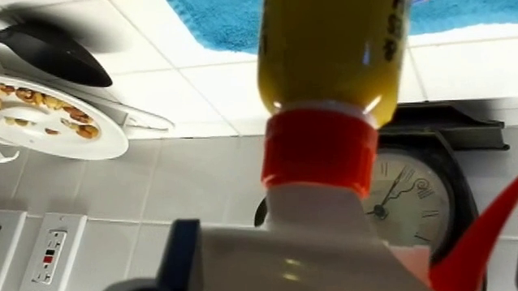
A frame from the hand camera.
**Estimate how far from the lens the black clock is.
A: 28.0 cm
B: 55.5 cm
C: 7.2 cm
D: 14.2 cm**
B

